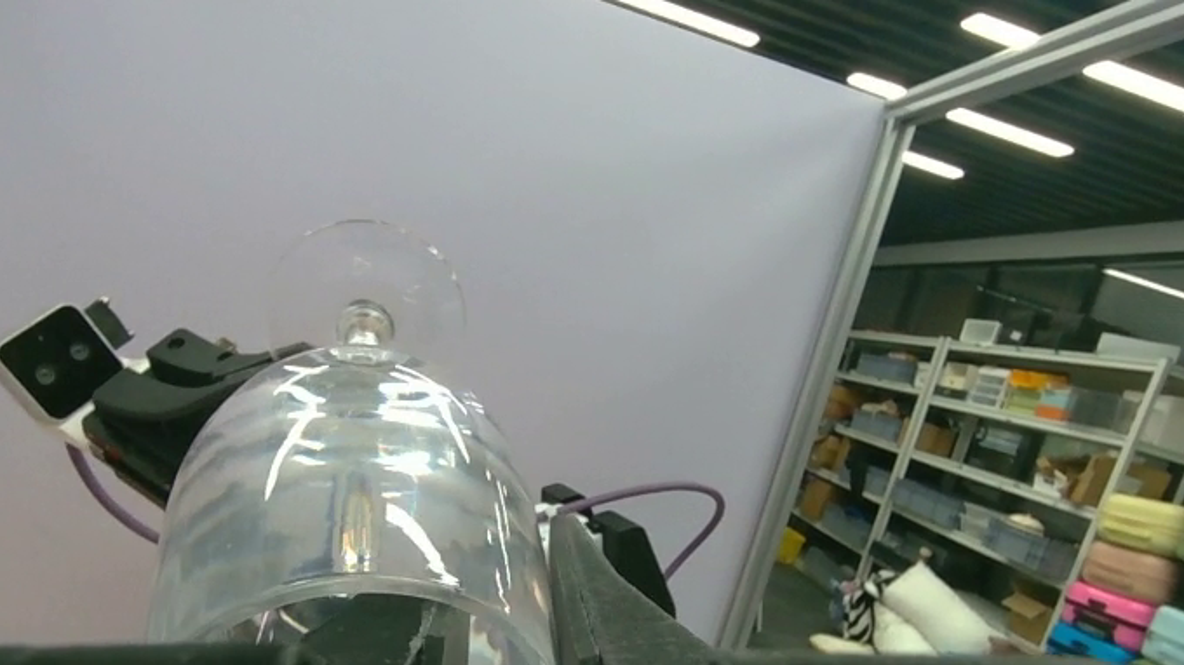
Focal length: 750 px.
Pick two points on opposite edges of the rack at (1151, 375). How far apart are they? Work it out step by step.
True size: about 116.2 cm
Edge pixels: (1003, 564), (1038, 348)
Apparent size = sqrt((1038 - 1003)^2 + (564 - 348)^2) = 219 px
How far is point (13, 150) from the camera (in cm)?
76.2
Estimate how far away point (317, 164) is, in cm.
79.7
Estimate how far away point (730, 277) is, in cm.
87.1
